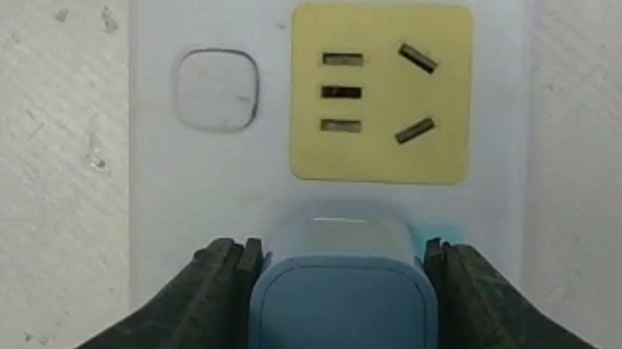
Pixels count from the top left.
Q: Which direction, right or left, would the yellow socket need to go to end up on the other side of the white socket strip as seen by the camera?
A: left
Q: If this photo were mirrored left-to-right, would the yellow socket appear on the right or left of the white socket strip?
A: left
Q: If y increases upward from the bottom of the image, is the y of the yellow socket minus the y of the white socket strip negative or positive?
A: positive
